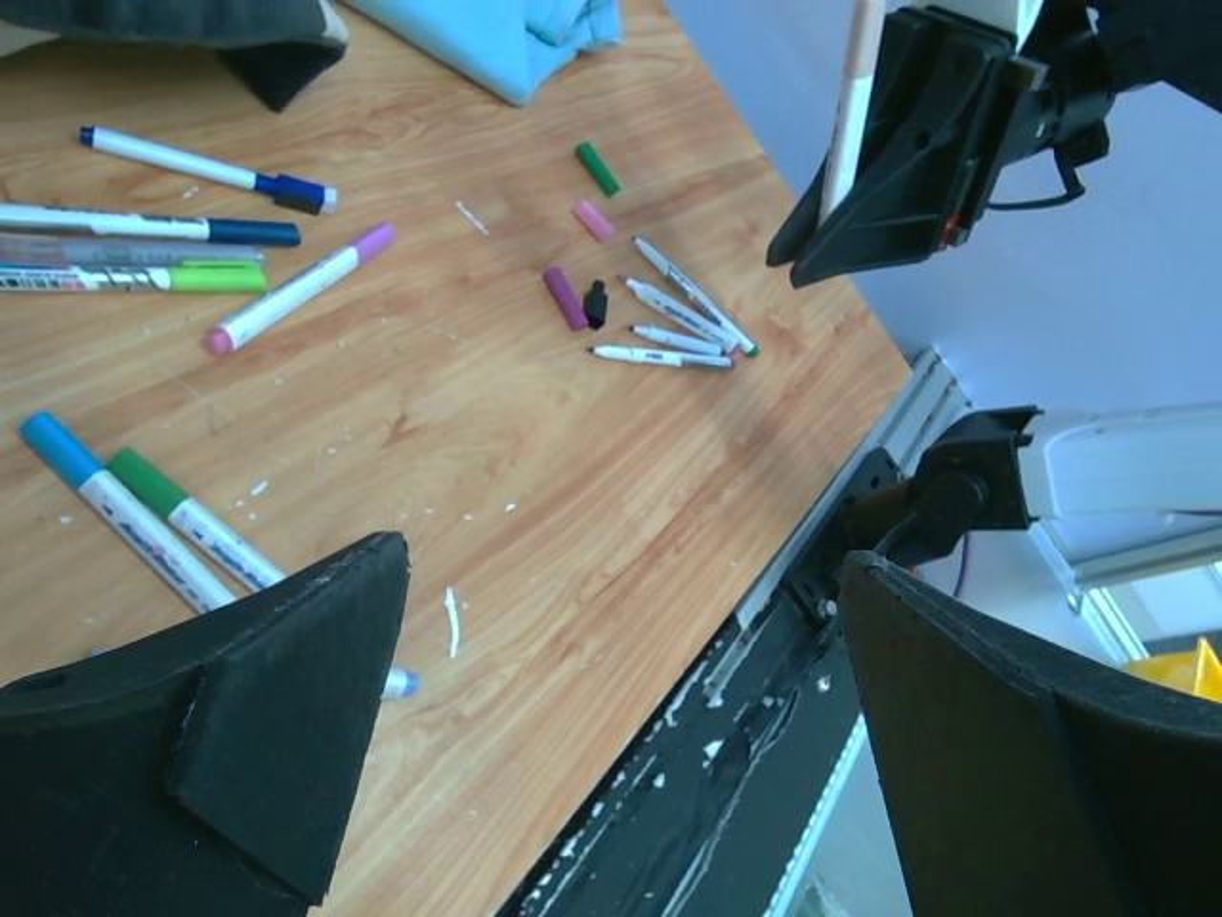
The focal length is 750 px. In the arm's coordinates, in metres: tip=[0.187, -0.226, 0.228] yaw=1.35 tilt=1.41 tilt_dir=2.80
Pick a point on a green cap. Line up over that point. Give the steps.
Green cap: at (138, 476)
Spot straight below the gripper: (316, 712)
Gap right in the picture ≈ -0.089 m
Gap up in the picture ≈ 0.078 m
Picture right, in the arm's axes = (cos(yaw), sin(yaw)) = (cos(1.35), sin(1.35)) = (0.219, 0.976)
Picture up, in the arm's axes = (-sin(yaw), cos(yaw)) = (-0.976, 0.219)
Move = gap right × picture right + gap up × picture up = -0.089 × (0.219, 0.976) + 0.078 × (-0.976, 0.219) = (-0.096, -0.070) m
Target = tip + move = (0.187, -0.226) + (-0.096, -0.070) = (0.091, -0.296) m
Length of the move = √((-0.096)² + (-0.070)²) = 0.119 m
Lined up to begin with (within 0.02 m)? 0.119 ≥ 0.02, so no
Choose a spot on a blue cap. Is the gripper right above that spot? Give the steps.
Blue cap: at (44, 434)
Spot straight below the gripper: (316, 712)
Gap right in the picture ≈ -0.123 m
Gap up in the picture ≈ 0.084 m
Picture right, in the arm's axes = (cos(yaw), sin(yaw)) = (cos(1.35), sin(1.35)) = (0.219, 0.976)
Picture up, in the arm's axes = (-sin(yaw), cos(yaw)) = (-0.976, 0.219)
Move = gap right × picture right + gap up × picture up = -0.123 × (0.219, 0.976) + 0.084 × (-0.976, 0.219) = (-0.109, -0.102) m
Target = tip + move = (0.187, -0.226) + (-0.109, -0.102) = (0.078, -0.328) m
Length of the move = √((-0.109)² + (-0.102)²) = 0.149 m
Lined up (within 0.02 m)? 0.149 ≥ 0.02, so no
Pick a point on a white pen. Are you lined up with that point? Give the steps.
White pen: at (669, 268)
Spot straight below the gripper: (316, 712)
Gap right in the picture ≈ 0.180 m
Gap up in the picture ≈ 0.337 m
Picture right, in the arm's axes = (cos(yaw), sin(yaw)) = (cos(1.35), sin(1.35)) = (0.219, 0.976)
Picture up, in the arm's axes = (-sin(yaw), cos(yaw)) = (-0.976, 0.219)
Move = gap right × picture right + gap up × picture up = 0.180 × (0.219, 0.976) + 0.337 × (-0.976, 0.219) = (-0.289, 0.249) m
Target = tip + move = (0.187, -0.226) + (-0.289, 0.249) = (-0.102, 0.023) m
Length of the move = √((-0.289)² + 0.249²) = 0.381 m
Lined up (within 0.02 m)? 0.381 ≥ 0.02, so no
